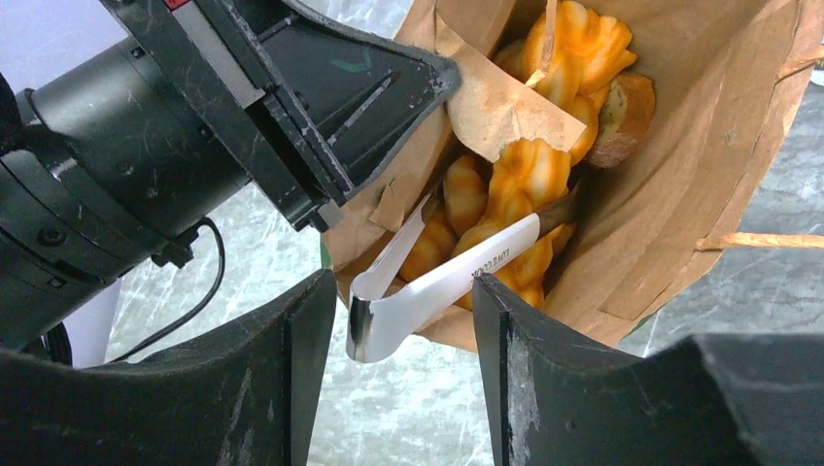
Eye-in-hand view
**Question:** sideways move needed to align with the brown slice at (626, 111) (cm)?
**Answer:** right: 14 centimeters

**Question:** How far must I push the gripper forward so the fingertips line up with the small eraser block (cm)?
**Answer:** not in this picture

